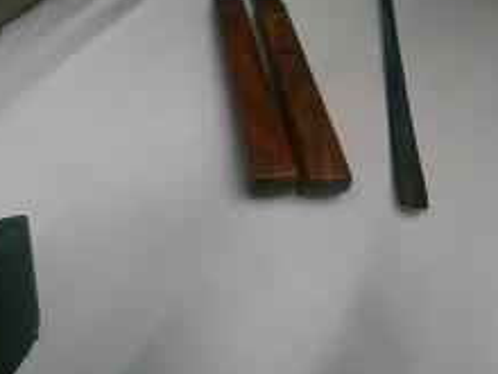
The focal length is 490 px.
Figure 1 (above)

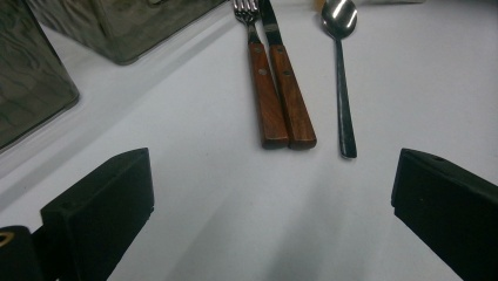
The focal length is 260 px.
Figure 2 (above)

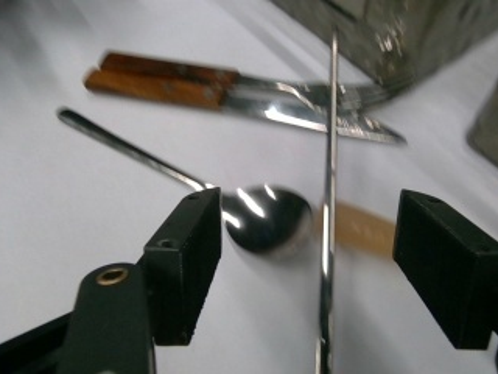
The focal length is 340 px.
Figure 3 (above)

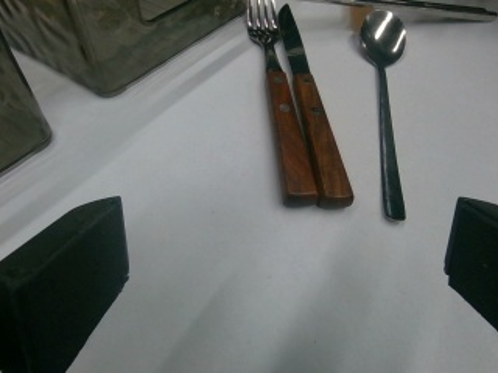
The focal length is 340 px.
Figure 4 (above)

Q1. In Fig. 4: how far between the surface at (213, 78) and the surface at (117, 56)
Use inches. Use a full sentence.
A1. The surface at (213, 78) and the surface at (117, 56) sit about 2 inches from each other.

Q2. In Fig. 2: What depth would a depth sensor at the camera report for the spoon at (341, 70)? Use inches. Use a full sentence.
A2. The distance between the lens and the spoon at (341, 70) is 8 inches.

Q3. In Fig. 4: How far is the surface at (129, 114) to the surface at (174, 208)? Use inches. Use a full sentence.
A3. The segment joining the surface at (129, 114) and the surface at (174, 208) has a length of 3 inches.

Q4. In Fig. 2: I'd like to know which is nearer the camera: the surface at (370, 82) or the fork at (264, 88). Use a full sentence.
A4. Of the two, the surface at (370, 82) and the fork at (264, 88), the one nearest the camera is the fork at (264, 88).

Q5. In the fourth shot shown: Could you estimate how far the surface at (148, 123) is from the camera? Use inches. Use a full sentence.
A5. The estimated depth of the surface at (148, 123) from the camera is 8 inches.

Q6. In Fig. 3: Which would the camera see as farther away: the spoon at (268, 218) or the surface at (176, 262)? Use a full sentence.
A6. Measured from the camera, the farther of the spoon at (268, 218) and the surface at (176, 262) is the spoon at (268, 218).

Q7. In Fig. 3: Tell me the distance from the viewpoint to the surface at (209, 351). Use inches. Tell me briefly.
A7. The surface at (209, 351) sits 6 inches from the camera.

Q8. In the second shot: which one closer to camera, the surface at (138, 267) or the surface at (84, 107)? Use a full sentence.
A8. Looking at the surface at (138, 267) and the surface at (84, 107), what sits nearer the lens is the surface at (138, 267).

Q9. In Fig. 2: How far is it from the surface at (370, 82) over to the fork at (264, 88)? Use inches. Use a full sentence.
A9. The 3D distance between the surface at (370, 82) and the fork at (264, 88) comes to 4 inches.

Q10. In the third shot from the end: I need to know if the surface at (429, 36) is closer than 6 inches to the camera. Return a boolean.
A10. False

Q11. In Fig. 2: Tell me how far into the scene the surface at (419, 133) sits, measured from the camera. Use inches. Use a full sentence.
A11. The distance between the camera and the surface at (419, 133) comes out to 7 inches.

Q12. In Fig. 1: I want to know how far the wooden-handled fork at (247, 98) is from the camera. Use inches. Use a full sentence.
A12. The estimated depth of the wooden-handled fork at (247, 98) from the camera is 7 inches.

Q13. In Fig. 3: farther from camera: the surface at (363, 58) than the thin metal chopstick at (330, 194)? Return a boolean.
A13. True

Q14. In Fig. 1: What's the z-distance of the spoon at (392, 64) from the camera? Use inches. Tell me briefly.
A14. The spoon at (392, 64) sits 8 inches from the camera.

